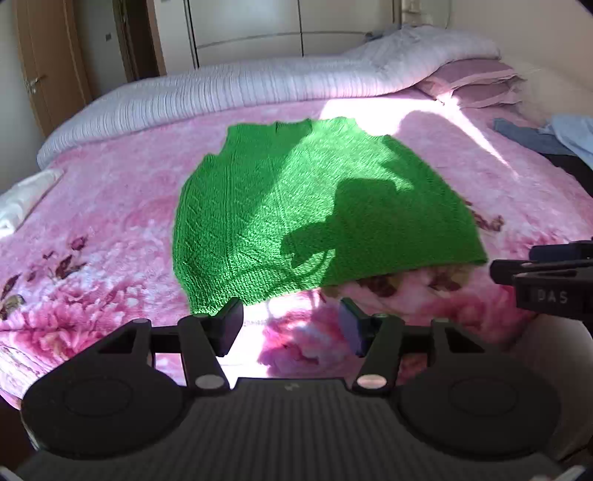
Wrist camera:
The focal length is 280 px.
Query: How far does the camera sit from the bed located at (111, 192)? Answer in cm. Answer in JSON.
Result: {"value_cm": 50.7}
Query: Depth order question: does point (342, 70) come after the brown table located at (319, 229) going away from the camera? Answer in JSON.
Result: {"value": null}
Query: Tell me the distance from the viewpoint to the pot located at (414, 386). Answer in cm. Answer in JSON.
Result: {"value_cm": null}
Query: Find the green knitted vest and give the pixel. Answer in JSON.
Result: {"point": [308, 207]}
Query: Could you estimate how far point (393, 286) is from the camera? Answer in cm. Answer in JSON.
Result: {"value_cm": 27.5}
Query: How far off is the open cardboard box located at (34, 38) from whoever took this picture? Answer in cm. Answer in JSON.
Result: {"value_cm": null}
